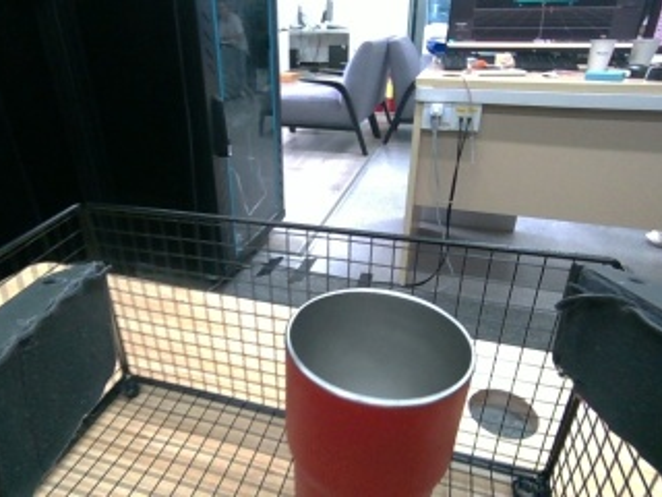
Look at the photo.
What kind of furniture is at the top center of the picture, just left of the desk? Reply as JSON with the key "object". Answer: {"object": "armchair"}
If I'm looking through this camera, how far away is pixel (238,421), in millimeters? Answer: 343
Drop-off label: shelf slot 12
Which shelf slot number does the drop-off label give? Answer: The label gives shelf slot 12.
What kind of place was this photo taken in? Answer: An office
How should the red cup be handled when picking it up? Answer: Grip its sides and keep it upright
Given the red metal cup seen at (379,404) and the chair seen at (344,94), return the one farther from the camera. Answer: chair
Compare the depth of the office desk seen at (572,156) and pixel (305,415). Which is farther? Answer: office desk seen at (572,156)
